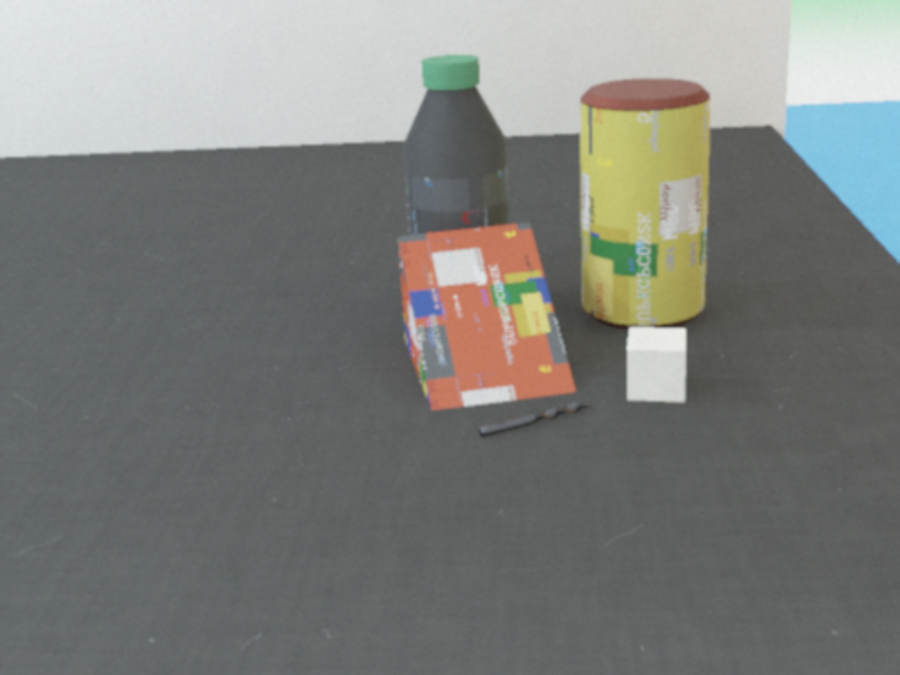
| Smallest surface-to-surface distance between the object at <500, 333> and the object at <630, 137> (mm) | 31 |
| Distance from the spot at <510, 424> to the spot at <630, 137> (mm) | 162 |
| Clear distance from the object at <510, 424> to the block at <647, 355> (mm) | 21 |
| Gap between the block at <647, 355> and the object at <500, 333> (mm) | 24 |
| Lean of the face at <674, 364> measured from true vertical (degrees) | 0 |
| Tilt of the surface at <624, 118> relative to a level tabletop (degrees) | 89 |
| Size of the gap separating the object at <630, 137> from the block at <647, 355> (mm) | 56 |
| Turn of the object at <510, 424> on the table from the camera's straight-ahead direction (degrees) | 66 |
